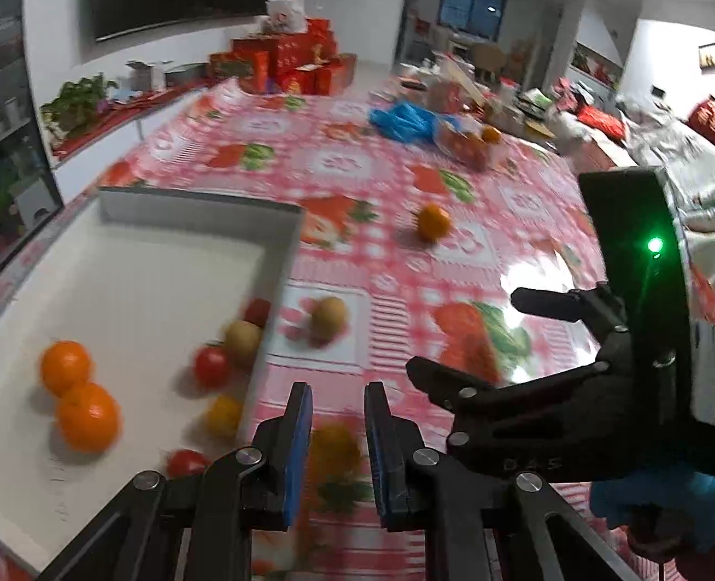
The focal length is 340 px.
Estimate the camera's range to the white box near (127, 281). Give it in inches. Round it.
9 in
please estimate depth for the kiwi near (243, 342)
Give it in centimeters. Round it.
18 cm
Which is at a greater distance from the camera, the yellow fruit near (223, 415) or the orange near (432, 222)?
The orange
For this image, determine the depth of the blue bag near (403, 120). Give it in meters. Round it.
0.48 m
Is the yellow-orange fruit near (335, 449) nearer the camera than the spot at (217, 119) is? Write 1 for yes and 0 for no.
1
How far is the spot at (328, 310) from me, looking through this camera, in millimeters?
208 mm
